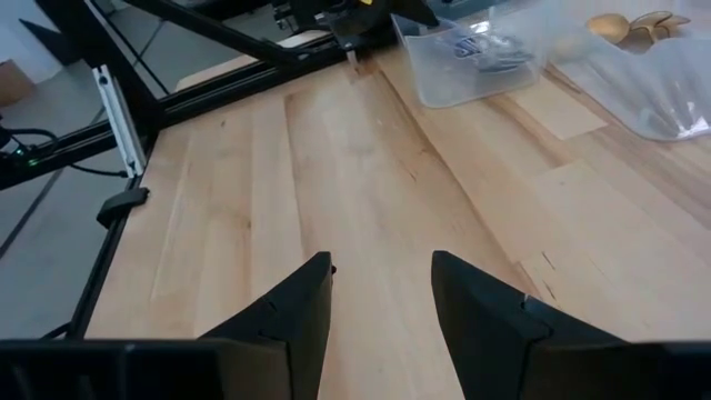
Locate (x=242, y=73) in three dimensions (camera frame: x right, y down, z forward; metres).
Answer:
(-0.169, -0.198, 0.553)

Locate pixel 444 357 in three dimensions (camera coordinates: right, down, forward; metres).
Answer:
(0.054, 0.091, 0.210)

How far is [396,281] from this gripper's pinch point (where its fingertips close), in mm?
150

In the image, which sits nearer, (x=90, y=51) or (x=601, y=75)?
(x=601, y=75)

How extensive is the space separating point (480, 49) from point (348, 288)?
26.5 cm

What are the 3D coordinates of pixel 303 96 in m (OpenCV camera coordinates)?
(-0.065, -0.143, 0.486)

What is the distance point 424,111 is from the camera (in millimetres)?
385

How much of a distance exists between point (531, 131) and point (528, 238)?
12.0cm

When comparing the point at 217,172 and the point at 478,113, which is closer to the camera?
the point at 478,113

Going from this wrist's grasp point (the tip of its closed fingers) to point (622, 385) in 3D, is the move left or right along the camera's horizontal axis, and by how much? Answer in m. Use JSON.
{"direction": "right", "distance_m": 0.021}

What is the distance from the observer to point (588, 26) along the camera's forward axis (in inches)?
14.64

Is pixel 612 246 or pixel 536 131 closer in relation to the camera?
pixel 612 246

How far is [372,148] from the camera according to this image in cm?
36.5

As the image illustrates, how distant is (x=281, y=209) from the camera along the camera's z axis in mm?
340

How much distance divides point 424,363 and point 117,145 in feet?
1.765

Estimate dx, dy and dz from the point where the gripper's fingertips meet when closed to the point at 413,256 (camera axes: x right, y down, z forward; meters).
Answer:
(0.035, 0.021, 0.154)

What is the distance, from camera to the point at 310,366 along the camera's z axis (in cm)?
7.3

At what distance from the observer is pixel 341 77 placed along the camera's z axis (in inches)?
19.50

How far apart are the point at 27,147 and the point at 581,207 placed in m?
0.737

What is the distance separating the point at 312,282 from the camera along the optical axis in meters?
0.080

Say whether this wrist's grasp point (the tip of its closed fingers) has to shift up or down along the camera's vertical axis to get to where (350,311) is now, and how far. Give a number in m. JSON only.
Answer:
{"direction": "down", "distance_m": 0.057}

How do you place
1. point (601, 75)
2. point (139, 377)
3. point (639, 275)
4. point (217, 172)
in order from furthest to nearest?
point (217, 172) → point (601, 75) → point (639, 275) → point (139, 377)

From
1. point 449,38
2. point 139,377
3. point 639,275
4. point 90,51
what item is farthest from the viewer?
point 90,51

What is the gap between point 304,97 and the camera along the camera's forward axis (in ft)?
1.584

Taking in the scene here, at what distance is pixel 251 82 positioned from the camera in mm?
527

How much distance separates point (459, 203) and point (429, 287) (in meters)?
0.078

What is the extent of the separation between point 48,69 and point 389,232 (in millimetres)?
4377
